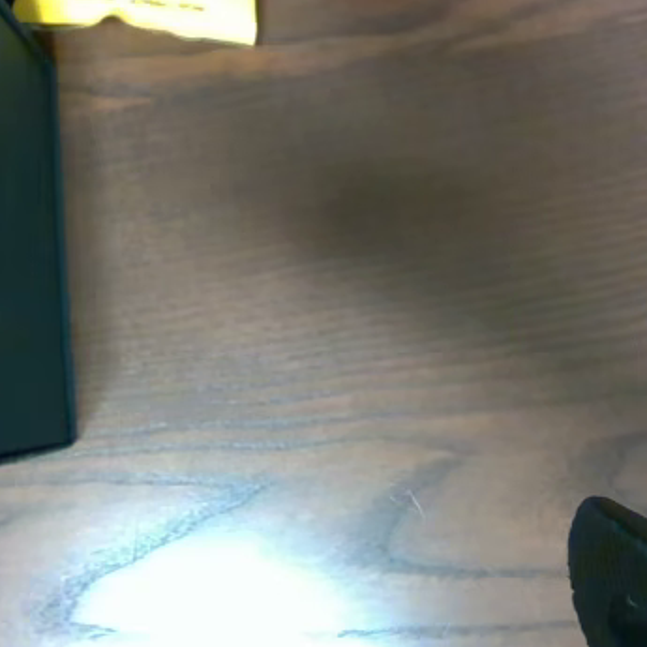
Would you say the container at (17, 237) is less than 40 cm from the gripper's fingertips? yep
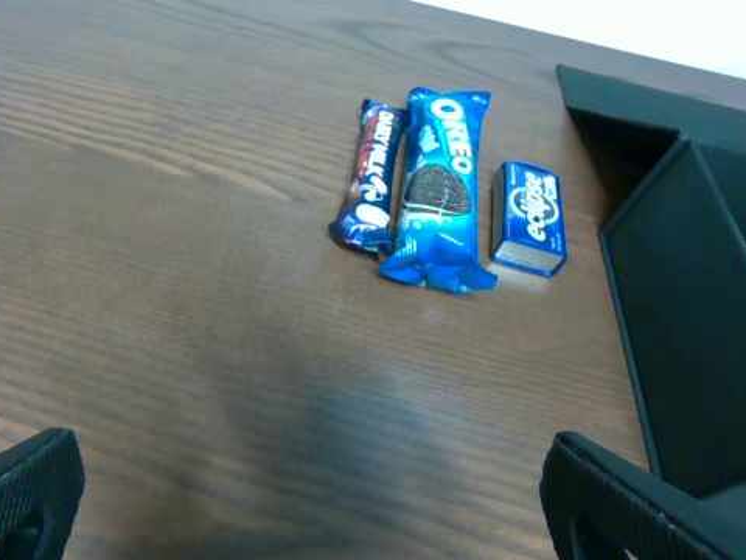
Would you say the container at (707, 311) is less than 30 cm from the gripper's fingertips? yep
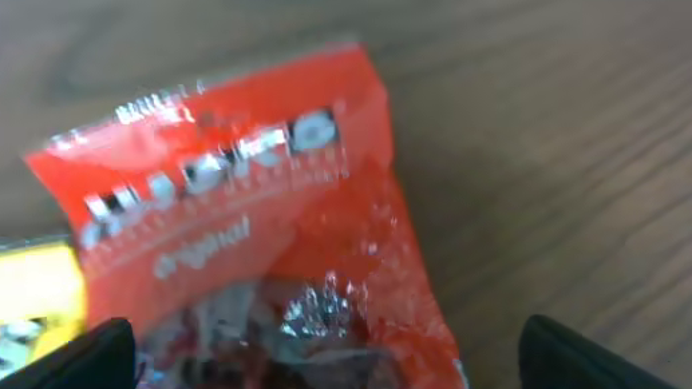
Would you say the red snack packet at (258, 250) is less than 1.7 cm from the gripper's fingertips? nope
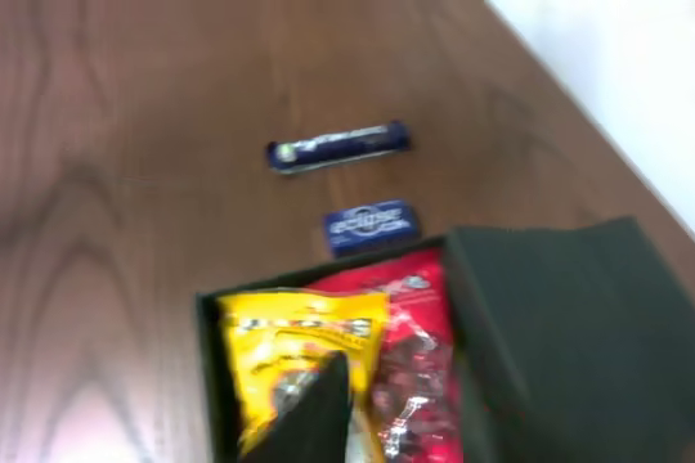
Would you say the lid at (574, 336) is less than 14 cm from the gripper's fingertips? nope
